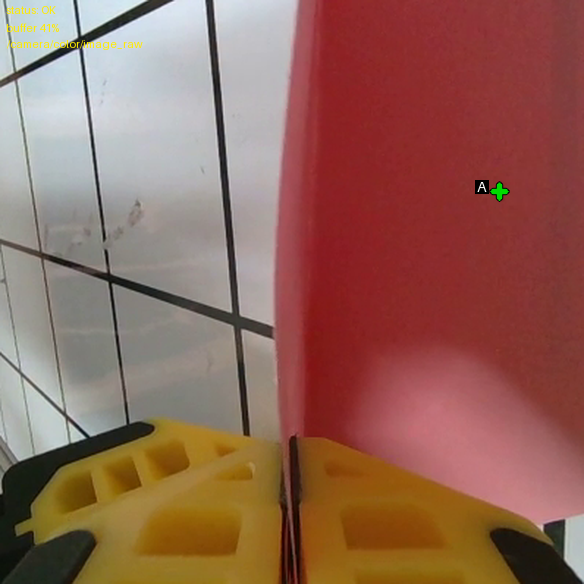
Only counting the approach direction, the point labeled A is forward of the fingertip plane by 28 mm.
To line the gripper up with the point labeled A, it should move 37 mm right and 37 mm up.
